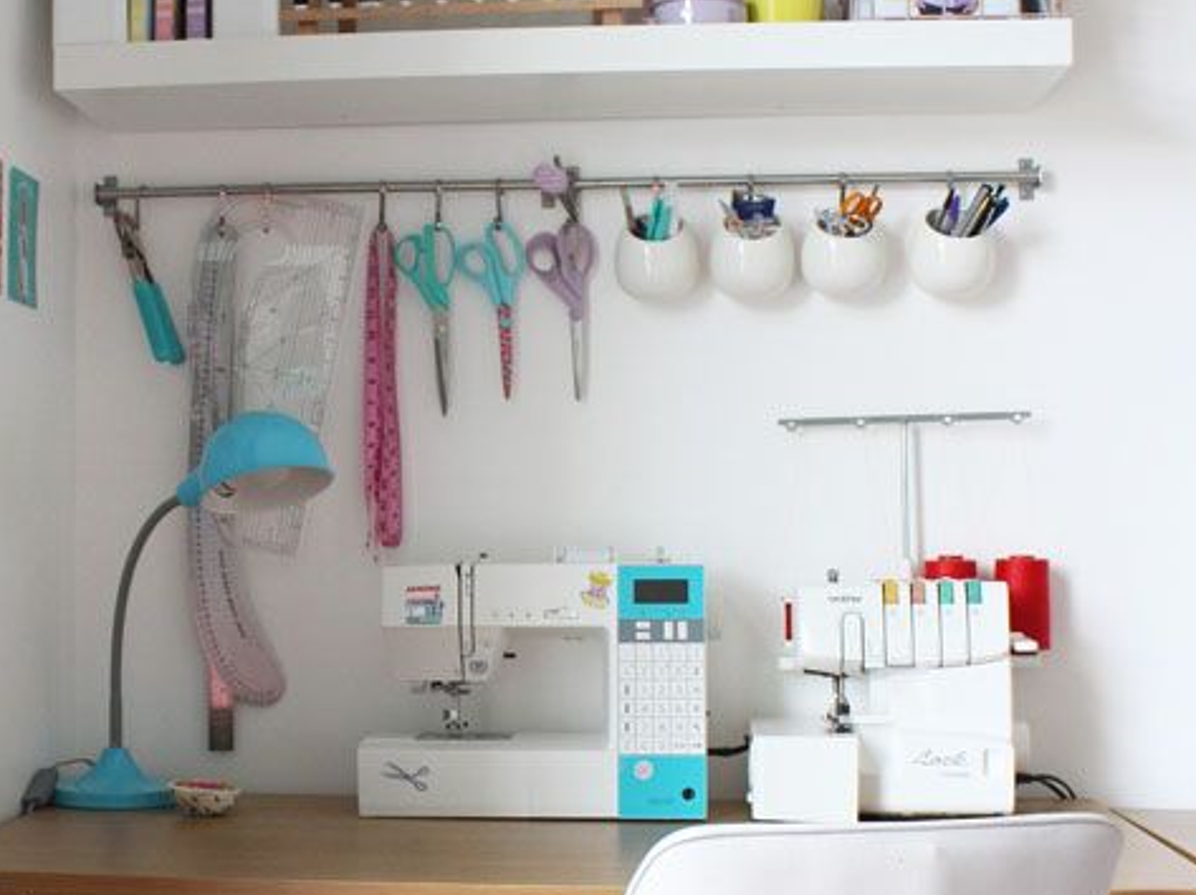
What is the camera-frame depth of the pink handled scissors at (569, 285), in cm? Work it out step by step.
Edge pixels: (568, 191), (581, 402)
True span across the line of sight ≈ 27.4 cm
Span in pixels = √((581 - 568)² + (402 - 191)²) = 211 px
Focal length ≈ 1960 px
Depth = focal length × true span / span in pixels = 1960 × 27.4 / 211 = 254.5 cm
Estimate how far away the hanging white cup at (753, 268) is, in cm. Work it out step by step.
Edge pixels: (708, 263), (798, 263)
True span across the line of sight ≈ 11.3 cm
Span in pixels = 798 - 708 = 90 px
Depth = focal length × true span / span in pixels = 1960 × 11.3 / 90 = 246.1 cm
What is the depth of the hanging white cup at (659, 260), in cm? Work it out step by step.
Edge pixels: (615, 264), (702, 264)
True span across the line of sight ≈ 11.0 cm
Span in pixels = 702 - 615 = 87 px
Depth = focal length × true span / span in pixels = 1960 × 11.0 / 87 = 247.8 cm
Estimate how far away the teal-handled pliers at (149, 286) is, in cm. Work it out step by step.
Edge pixels: (114, 202), (172, 367)
True span across the line of sight ≈ 22.9 cm
Span in pixels = √((172 - 114)² + (367 - 202)²) = 175 px
Depth = focal length × true span / span in pixels = 1960 × 22.9 / 175 = 256.5 cm
